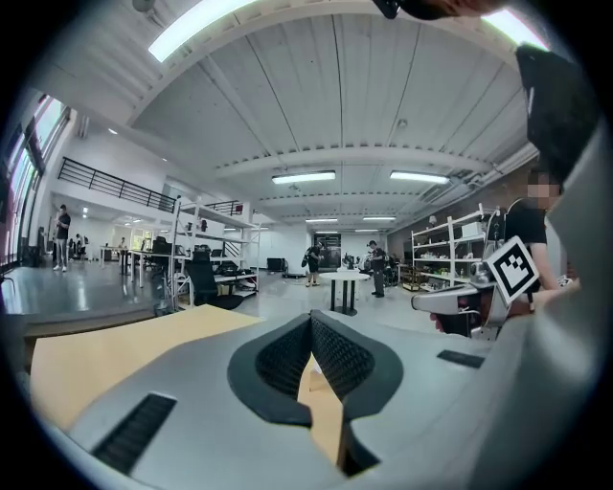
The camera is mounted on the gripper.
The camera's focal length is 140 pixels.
Q1. In three-dimensional space, how far apart are pixel [328, 298] and pixel [264, 124]?
A1. Around 3.60 m.

Q2. In three-dimensional space, how far apart are pixel [301, 179] and pixel [224, 286]?
A2. Around 2.27 m.

Q3. In three-dimensional space, how far apart are pixel [352, 176] and pixel [416, 191]?
A3. Around 1.94 m.

